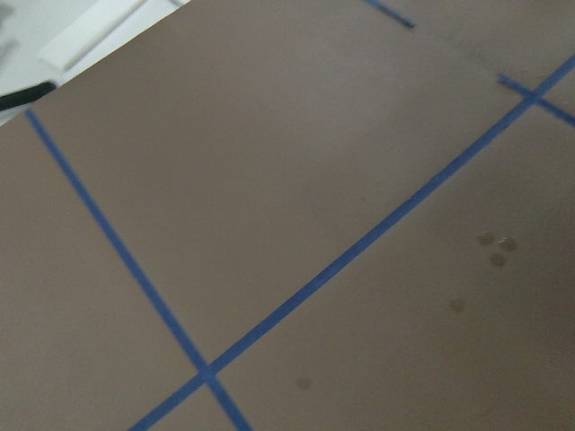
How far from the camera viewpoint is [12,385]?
0.36 m

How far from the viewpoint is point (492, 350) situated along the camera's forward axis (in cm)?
31.6

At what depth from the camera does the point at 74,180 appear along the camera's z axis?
449 mm

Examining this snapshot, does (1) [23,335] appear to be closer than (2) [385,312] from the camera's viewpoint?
No

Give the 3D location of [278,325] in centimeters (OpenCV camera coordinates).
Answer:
(-0.8, 9.0, 35.0)

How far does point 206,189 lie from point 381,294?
0.647ft

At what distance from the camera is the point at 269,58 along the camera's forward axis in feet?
1.57

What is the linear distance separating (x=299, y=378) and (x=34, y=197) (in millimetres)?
340

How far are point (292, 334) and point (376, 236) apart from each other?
112 millimetres

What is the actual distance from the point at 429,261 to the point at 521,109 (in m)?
0.18

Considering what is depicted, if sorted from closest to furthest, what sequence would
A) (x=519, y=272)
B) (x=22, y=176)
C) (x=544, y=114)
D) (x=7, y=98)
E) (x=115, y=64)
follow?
(x=519, y=272)
(x=544, y=114)
(x=22, y=176)
(x=115, y=64)
(x=7, y=98)

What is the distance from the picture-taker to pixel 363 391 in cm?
31.9

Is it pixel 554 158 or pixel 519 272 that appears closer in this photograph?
pixel 519 272

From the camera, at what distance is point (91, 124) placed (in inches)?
18.90

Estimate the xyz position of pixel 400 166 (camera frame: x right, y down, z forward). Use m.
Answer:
(0.106, -0.048, 0.394)

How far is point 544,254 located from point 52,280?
44.1 centimetres

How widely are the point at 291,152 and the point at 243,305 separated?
16.0 centimetres

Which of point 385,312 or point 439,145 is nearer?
point 385,312

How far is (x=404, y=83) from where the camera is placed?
434 millimetres

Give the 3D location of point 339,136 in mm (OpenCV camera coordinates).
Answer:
(51, -81, 420)

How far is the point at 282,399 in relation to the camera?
32.6cm

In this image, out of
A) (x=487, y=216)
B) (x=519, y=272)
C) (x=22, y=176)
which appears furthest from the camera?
(x=22, y=176)

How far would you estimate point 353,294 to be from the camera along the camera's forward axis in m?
0.35
